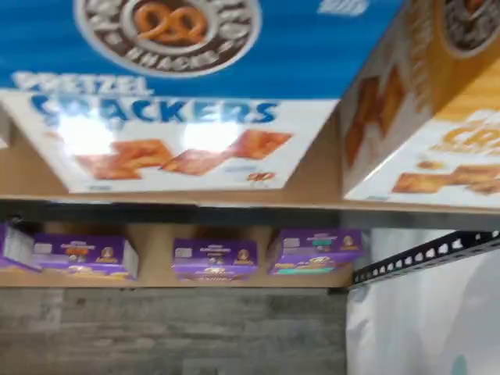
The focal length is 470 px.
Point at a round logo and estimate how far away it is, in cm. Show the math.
Pixel: (164, 38)
Edge pixels: (87, 38), (255, 38)
Size in pixels = 255 - 87 = 168 px
True size ≈ 5.6 cm
Depth = focal length × true size / size in pixels = 470 × 5.6 / 168 = 15.7 cm
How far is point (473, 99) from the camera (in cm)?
18.7
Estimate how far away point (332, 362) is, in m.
1.01
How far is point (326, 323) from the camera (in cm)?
103.0
